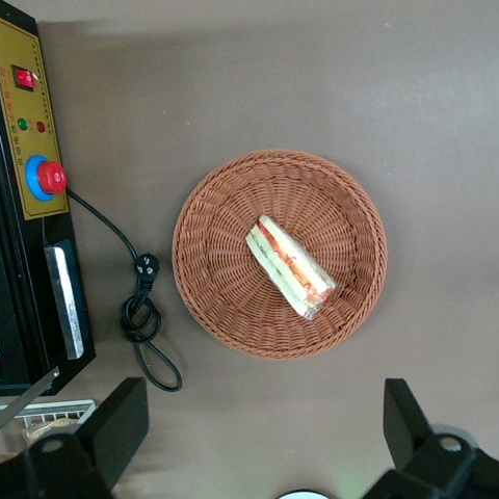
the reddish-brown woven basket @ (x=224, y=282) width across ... 29.1cm
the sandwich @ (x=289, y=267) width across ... 5.7cm
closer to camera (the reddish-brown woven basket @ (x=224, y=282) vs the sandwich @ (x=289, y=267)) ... The sandwich
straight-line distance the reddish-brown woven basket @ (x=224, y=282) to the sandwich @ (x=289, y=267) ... 13.7cm
